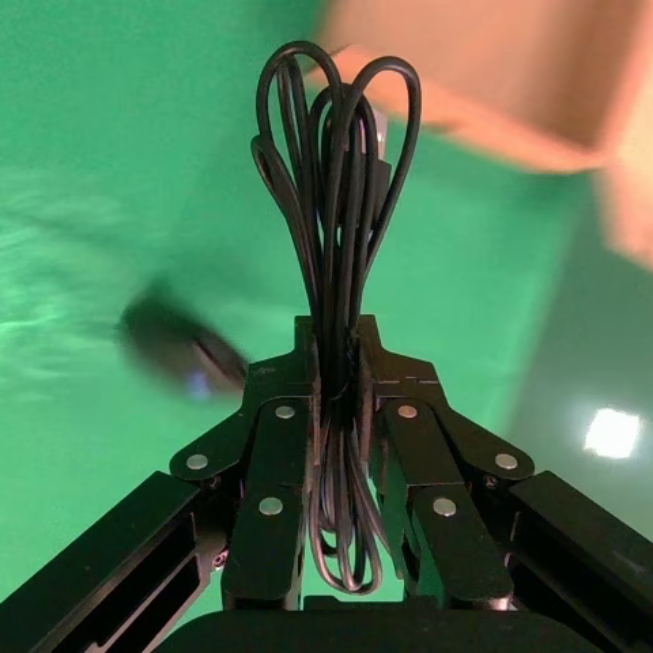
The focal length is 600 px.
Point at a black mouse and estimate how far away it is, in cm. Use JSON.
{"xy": [176, 346], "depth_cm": 36.8}
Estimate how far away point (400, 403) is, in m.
0.116
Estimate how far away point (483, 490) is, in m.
0.099
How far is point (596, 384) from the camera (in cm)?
46.8
